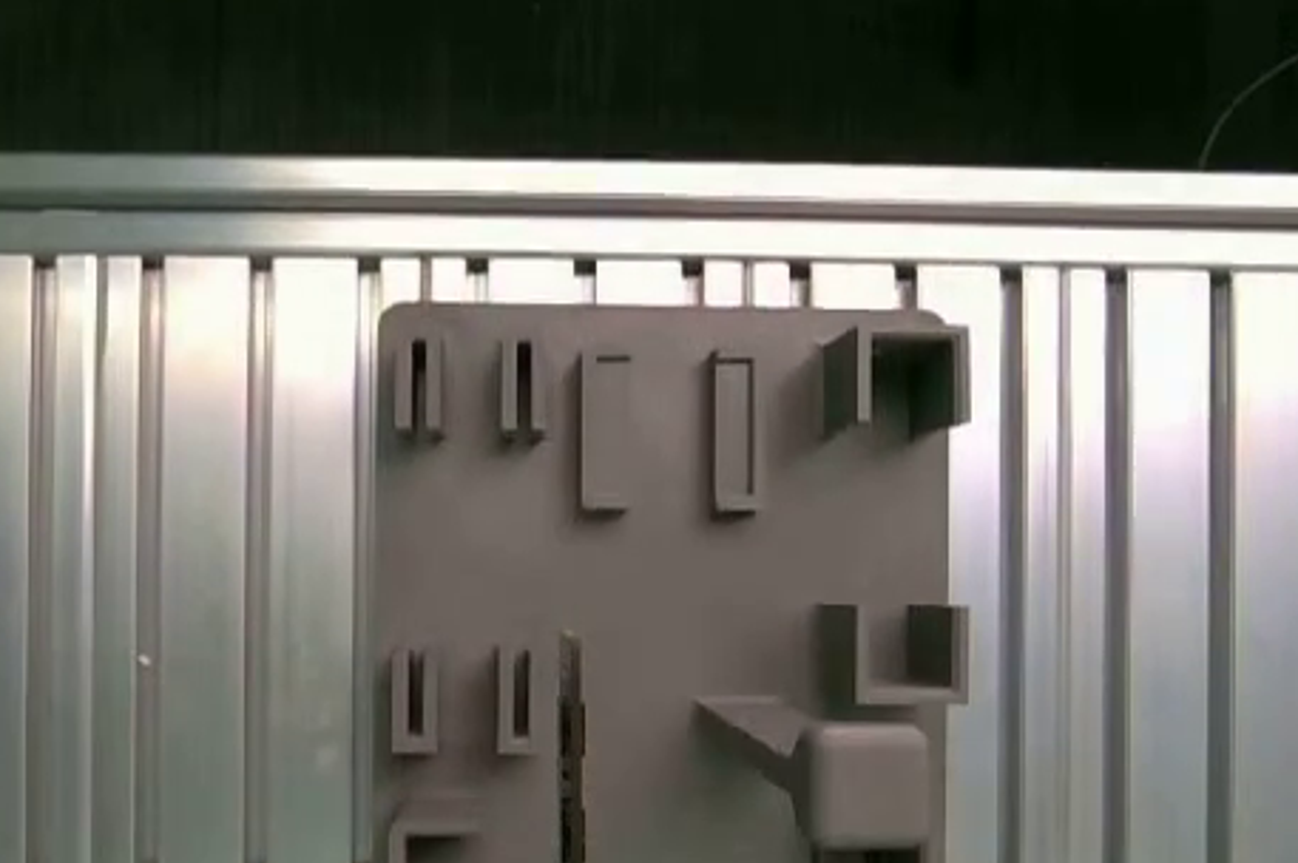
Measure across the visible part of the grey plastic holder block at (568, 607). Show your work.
Physical span ≈ 19.2 cm
Edges: (373, 605), (904, 612)
Span in pixels = √((904 − 373)² + (612 − 605)²) = 531 px
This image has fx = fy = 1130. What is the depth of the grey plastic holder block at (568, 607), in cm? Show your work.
Distance = focal length × physical span ÷ span in pixels = 1130 × 19.2 ÷ 531 = 40.9 cm
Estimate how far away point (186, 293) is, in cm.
41.1
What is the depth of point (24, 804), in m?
0.409
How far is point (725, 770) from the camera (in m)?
0.407
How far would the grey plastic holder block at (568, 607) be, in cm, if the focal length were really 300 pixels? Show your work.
Distance = focal length × physical span ÷ span in pixels = 300 × 19.2 ÷ 531 = 10.8 cm
